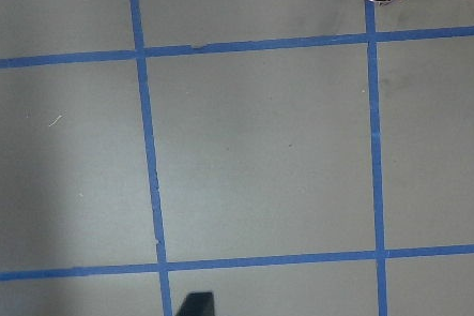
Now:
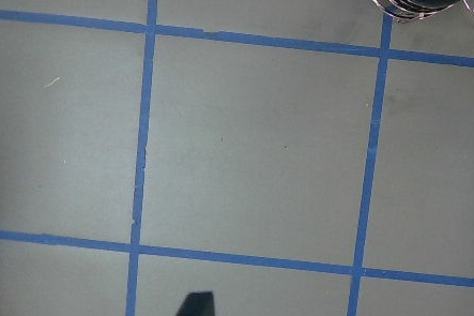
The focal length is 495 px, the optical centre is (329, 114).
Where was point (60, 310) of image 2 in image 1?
out of view
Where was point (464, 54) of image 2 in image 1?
[451, 24]
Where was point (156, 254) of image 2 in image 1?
[185, 269]
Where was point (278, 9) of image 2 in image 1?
[260, 12]
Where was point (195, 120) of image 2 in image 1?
[198, 134]
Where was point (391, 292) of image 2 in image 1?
[417, 270]
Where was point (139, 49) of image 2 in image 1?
[133, 75]
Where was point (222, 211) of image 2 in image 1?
[240, 218]
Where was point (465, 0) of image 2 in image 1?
out of view
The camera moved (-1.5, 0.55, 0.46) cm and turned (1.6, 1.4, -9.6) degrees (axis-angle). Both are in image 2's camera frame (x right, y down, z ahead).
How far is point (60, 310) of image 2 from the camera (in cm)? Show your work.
In image 1: out of view, so can't triangulate
Depth by eye: about 55.4 cm
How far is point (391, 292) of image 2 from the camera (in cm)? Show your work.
In image 1: (417, 270)
Lens distortion: small
Without the rotation = (417, 270) rotated by (-1.6, -1.4, 9.6) degrees = (377, 296)
Disparity in x = 377 - 391 = -14 px
Pixels from centre = 377 - 329 = 48 px
Depth = (focal length * move right - pixels from centre * move ahead) / disparity = (495 * (-1.5) - 48 * 0.46) / (-14) = (-742.5 - 22.08) / (-14) = -764.58 / (-14) = 54.6 cm
